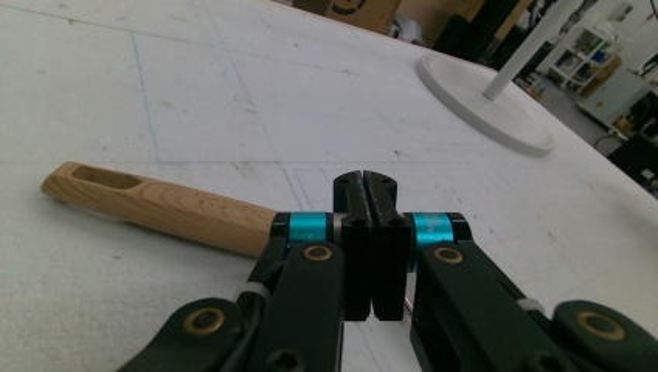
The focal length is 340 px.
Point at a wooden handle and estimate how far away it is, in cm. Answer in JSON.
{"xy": [199, 216], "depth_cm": 13.1}
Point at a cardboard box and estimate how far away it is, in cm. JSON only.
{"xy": [354, 16], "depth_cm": 179.4}
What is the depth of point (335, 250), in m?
0.07
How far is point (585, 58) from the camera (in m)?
4.17
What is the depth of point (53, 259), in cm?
11.3
